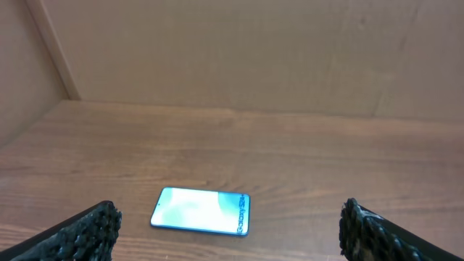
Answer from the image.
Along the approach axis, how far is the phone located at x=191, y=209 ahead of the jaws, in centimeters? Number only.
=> 22.4
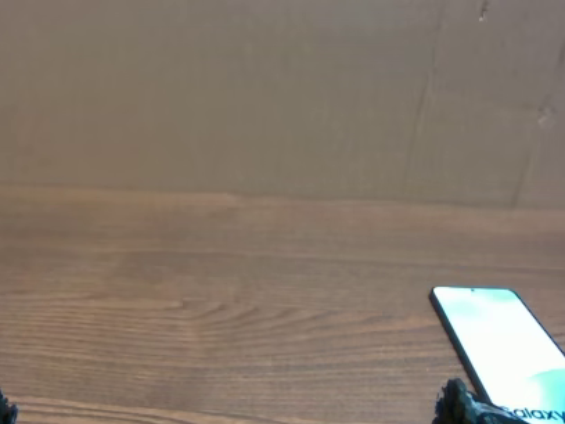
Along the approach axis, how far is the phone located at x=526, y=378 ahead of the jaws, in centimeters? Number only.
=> 17.5
